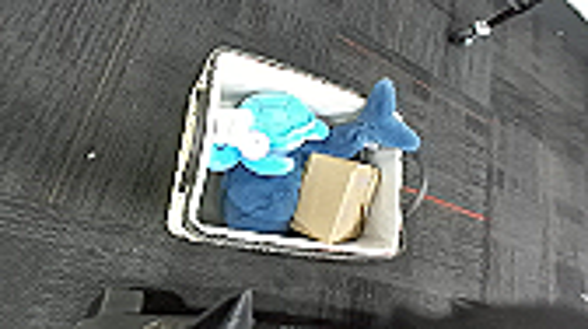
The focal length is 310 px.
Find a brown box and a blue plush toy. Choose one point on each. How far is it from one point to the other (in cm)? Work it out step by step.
Brown box: pixel (334, 197), depth: about 50.5 cm
Blue plush toy: pixel (264, 131), depth: about 51.9 cm
Gap across the image: about 15.7 cm
Depth gap = 51.9 - 50.5 = 1.4 cm
Total distance = sqrt(gap across the image^2 + depth gap^2) = sqrt(15.7^2 + 1.4^2) = 15.8 cm
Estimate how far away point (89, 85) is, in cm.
53.9
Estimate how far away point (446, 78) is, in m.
0.988
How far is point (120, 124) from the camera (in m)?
0.553
